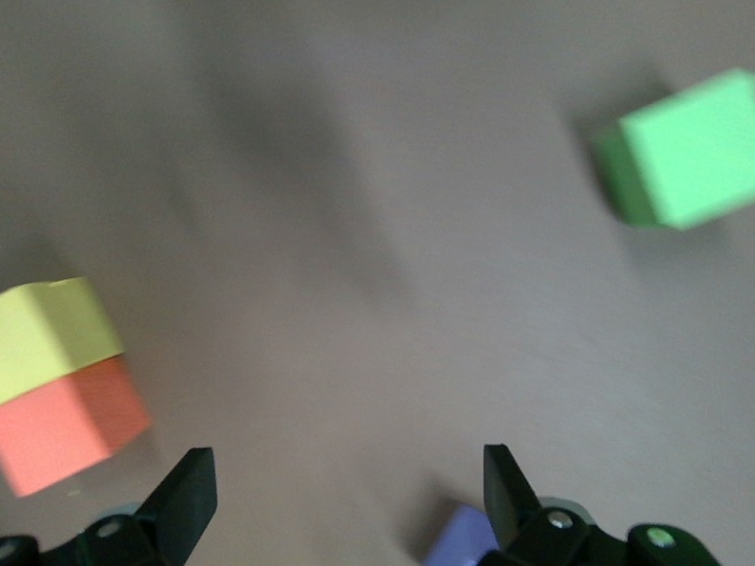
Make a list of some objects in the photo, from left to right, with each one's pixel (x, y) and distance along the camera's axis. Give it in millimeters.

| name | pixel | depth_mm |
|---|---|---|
| green block | [48, 331] | 284 |
| red block | [63, 427] | 287 |
| blue block | [468, 534] | 295 |
| green block | [685, 159] | 235 |

